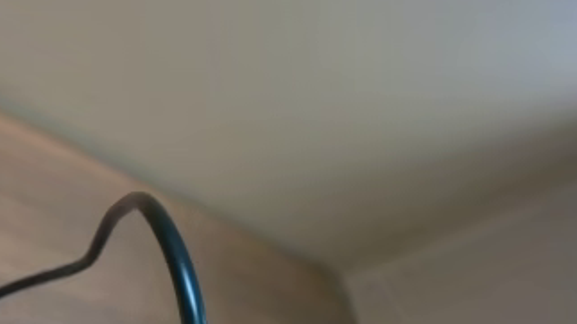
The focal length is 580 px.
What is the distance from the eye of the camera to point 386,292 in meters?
1.101

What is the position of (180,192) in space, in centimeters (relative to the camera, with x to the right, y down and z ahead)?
(-14.7, 4.1, 77.4)

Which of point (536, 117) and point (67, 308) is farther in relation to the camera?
point (536, 117)

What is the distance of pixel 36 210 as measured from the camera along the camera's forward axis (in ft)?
1.760

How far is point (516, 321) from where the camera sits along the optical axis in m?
0.977

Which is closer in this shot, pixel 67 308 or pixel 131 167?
pixel 67 308

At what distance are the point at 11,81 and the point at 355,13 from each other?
0.346 m

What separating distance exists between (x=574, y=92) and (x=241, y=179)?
1.480 feet

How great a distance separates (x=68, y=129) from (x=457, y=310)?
728 mm

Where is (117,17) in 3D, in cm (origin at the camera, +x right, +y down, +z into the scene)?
(-15.6, -13.2, 51.8)

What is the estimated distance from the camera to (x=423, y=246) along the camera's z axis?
108.5cm

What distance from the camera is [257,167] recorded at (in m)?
0.777

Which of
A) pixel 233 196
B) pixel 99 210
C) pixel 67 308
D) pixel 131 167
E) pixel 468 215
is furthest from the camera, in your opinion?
pixel 468 215

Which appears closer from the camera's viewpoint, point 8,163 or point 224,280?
point 8,163

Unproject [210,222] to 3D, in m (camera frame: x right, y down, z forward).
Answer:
(-0.112, 0.087, 0.816)

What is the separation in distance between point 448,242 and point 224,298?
1.605ft

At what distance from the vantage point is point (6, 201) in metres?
0.508

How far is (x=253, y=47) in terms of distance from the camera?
598 mm

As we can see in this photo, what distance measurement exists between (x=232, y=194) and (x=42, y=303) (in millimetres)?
366

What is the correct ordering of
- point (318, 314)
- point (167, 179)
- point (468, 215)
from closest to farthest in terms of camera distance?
point (167, 179), point (318, 314), point (468, 215)

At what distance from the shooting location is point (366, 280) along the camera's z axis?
1.127m

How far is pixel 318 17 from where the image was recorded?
23.09 inches

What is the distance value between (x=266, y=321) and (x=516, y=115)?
441 mm
